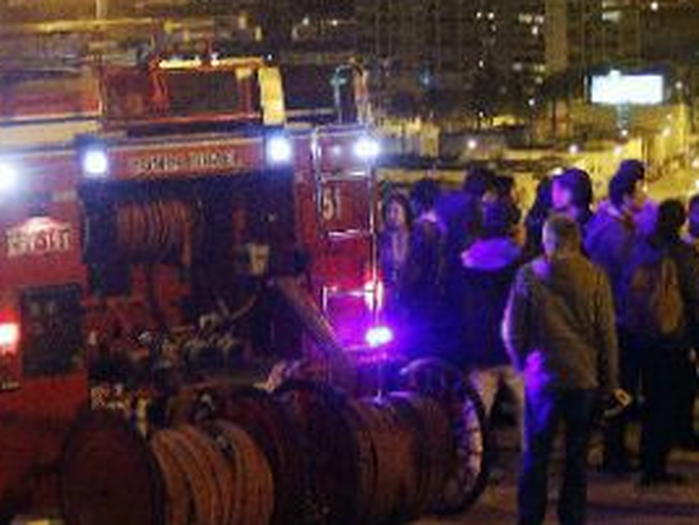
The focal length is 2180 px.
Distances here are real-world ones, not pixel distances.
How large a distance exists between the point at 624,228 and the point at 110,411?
3989 millimetres

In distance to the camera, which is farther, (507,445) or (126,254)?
(507,445)

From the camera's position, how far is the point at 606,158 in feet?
217

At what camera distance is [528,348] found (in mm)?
10974

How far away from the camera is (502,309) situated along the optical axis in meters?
13.2

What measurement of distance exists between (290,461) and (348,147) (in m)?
2.80

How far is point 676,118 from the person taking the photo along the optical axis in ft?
216

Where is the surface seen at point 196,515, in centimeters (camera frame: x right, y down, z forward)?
(-70, 116, 1015)

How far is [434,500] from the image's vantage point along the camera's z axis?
1137 centimetres

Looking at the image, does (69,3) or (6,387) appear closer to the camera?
(6,387)

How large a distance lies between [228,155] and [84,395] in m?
2.00

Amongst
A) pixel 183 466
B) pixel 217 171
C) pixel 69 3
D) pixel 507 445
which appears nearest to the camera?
pixel 183 466

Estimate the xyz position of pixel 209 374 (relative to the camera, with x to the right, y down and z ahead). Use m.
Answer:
(-0.77, 0.62, 12.11)

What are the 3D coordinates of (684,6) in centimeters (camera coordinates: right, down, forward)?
(823, -627, 5325)

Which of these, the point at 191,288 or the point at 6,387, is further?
the point at 191,288

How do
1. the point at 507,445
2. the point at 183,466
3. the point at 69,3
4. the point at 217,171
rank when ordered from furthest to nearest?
the point at 69,3 → the point at 507,445 → the point at 217,171 → the point at 183,466

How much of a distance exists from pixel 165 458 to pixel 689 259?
13.0 feet

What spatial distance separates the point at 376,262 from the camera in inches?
520

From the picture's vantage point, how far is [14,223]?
10311mm

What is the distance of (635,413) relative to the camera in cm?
1407

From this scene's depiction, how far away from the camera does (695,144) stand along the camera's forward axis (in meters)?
61.5

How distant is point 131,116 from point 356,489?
2.37 meters

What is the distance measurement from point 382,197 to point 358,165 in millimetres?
3691
